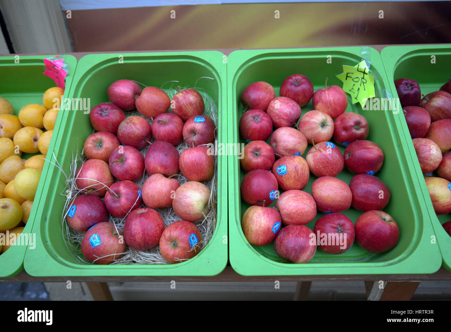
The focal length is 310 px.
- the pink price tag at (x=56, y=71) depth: 66.6 cm.
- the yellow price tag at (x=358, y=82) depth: 65.7 cm.
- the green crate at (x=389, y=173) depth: 58.5 cm.
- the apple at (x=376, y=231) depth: 51.5 cm.
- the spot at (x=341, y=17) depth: 86.3 cm.
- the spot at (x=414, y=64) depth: 68.8 cm.
